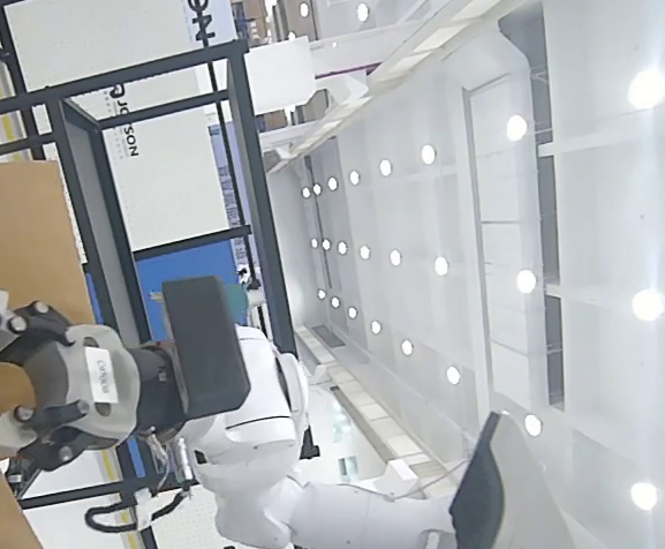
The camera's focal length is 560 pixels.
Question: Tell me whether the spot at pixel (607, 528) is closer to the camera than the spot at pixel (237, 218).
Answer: no

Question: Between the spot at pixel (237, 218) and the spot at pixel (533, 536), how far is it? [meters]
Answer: 3.13

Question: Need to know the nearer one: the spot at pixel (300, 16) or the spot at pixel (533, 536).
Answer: spot at pixel (533, 536)

